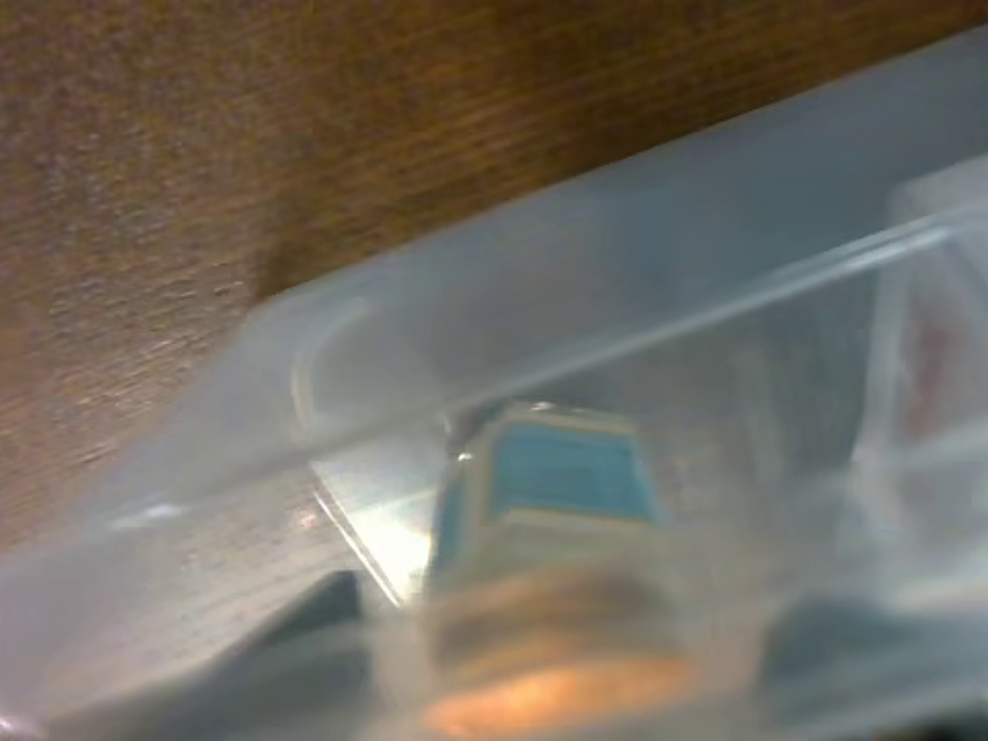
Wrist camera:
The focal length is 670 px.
is the gripper right of the container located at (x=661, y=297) No.
From the camera's perspective on the wrist, up or down to point at the container? Up.
find the forward offset of the container from the fingertips along the gripper's pointing direction About 5.1 cm.
